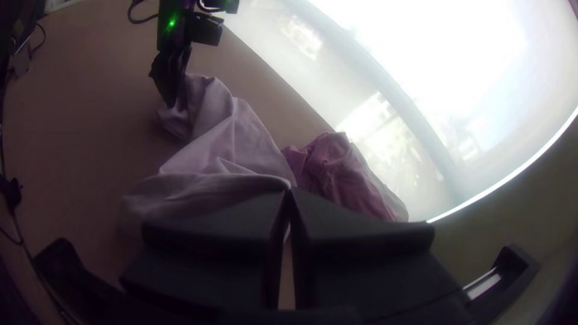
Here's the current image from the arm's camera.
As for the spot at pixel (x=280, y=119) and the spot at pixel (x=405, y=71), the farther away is the spot at pixel (x=405, y=71).
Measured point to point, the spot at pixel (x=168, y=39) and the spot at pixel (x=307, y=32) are 0.564 m apart.
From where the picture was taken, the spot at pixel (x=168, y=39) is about 0.226 m away.
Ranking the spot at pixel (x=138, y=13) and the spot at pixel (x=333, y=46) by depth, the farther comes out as the spot at pixel (x=333, y=46).
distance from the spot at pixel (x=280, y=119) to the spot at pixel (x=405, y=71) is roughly 0.450 m
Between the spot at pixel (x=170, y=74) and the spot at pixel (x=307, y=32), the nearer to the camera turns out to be the spot at pixel (x=170, y=74).
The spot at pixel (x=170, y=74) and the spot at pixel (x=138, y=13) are 0.475 m apart.
